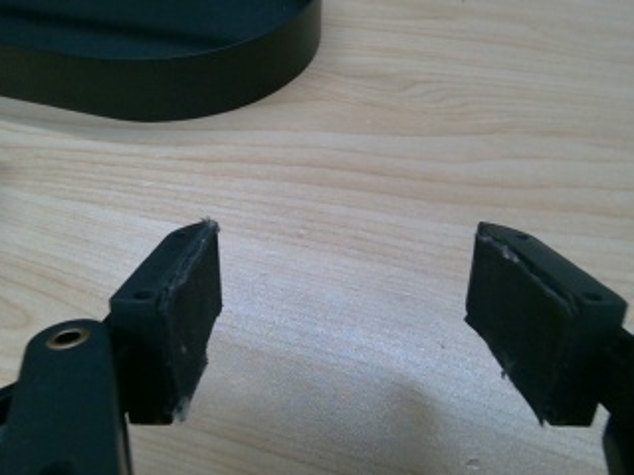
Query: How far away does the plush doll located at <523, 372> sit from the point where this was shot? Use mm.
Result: The camera can't see the plush doll from here.
Query: From the camera, how far is pixel <464, 183>? Use mm.
Result: Close to 168 millimetres.
Query: Range to the black oval tray located at <139, 94>? Use mm.
Result: 176 millimetres from the camera.
Query: What is the distance between pixel <220, 105> and pixel <563, 194>, measured point to point? Use mm.
Result: Around 144 millimetres, point to point.
